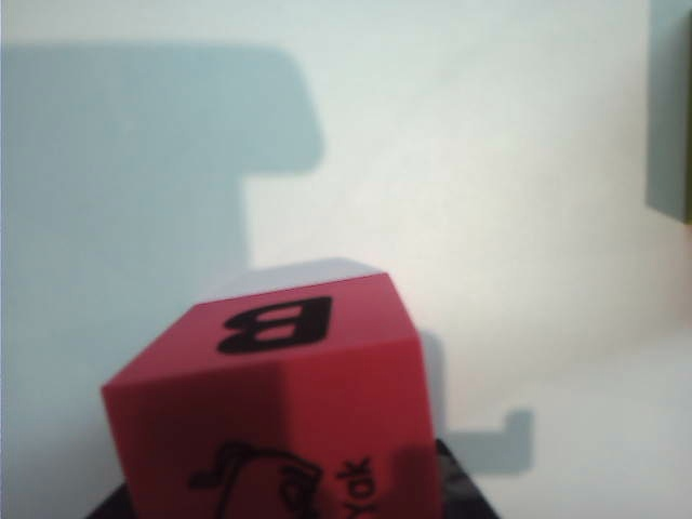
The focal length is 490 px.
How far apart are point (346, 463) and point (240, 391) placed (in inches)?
0.79

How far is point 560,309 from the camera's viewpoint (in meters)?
0.128

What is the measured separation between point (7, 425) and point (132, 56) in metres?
0.100

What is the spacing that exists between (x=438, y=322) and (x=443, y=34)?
0.070 metres

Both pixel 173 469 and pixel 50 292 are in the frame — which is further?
pixel 50 292

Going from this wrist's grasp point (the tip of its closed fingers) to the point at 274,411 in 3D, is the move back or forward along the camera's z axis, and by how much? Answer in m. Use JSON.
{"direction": "back", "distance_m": 0.020}

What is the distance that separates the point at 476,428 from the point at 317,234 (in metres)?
0.068

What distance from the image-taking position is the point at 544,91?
0.118m

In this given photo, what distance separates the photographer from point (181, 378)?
7.4 centimetres

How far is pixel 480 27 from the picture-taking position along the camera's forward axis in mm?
115

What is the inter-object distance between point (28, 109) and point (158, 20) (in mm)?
37

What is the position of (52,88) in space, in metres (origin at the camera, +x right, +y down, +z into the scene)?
(-0.070, -0.040, 0.115)

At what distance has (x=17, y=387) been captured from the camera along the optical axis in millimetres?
127

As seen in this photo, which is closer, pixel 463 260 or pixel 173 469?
pixel 173 469

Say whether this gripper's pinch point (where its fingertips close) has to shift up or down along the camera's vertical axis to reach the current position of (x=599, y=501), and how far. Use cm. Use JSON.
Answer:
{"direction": "down", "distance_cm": 2.9}

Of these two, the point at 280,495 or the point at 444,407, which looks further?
the point at 444,407

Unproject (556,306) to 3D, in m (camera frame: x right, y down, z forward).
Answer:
(0.052, 0.012, 0.128)

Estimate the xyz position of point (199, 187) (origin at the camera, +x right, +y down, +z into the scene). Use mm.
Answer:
(-38, -18, 120)

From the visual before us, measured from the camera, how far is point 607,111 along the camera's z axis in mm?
120

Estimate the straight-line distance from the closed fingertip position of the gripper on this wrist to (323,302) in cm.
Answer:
3.1

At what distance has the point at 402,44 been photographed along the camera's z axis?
0.115 m

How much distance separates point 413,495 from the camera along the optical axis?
79mm

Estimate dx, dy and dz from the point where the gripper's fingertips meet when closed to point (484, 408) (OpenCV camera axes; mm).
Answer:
(44, 2, 37)

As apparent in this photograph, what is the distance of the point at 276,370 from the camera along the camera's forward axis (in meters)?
0.074
